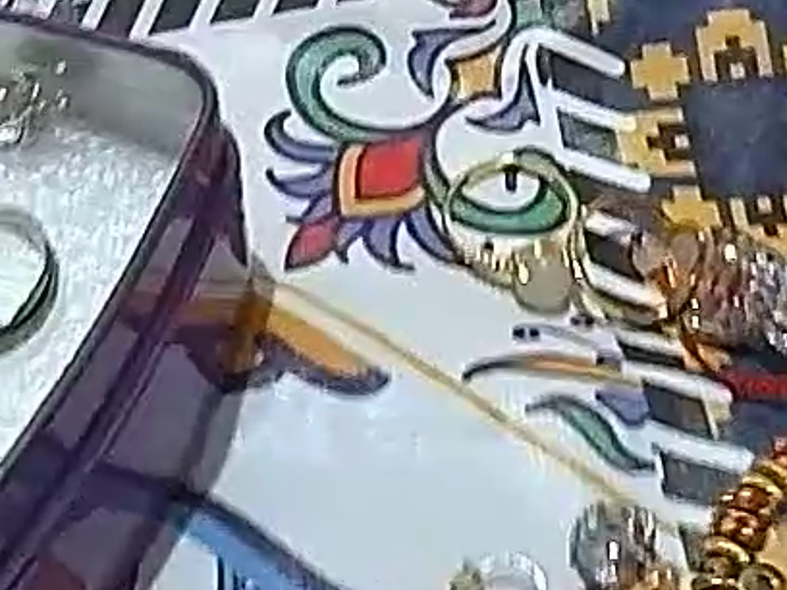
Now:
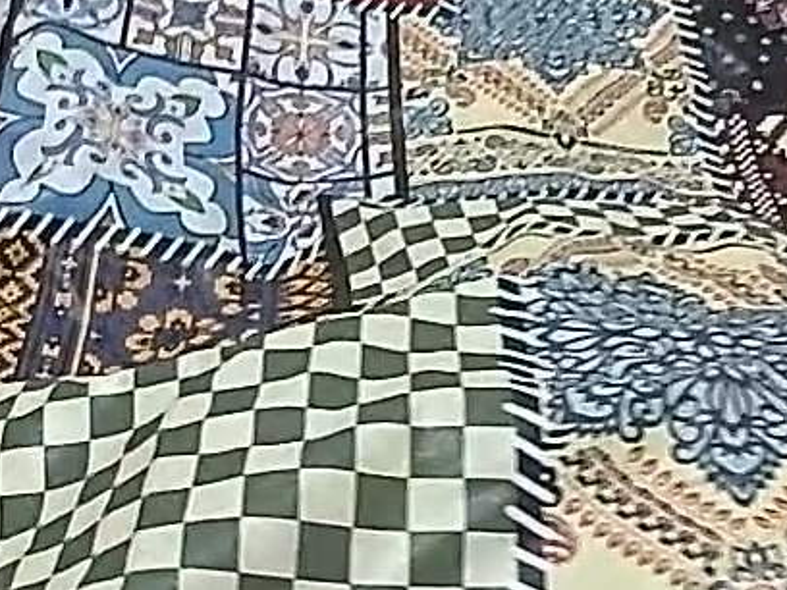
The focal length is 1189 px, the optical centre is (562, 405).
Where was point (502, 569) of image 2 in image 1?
out of view
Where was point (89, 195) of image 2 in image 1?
out of view
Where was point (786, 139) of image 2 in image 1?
out of view
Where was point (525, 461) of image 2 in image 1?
out of view
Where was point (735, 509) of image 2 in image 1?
out of view
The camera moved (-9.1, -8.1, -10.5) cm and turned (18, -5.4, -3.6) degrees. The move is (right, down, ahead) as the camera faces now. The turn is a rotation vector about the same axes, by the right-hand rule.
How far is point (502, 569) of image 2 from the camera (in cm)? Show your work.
In image 1: out of view, so can't triangulate
Depth by eye ≈ 30.7 cm
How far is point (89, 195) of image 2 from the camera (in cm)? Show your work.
In image 1: out of view, so can't triangulate
Depth by eye ≈ 48.4 cm
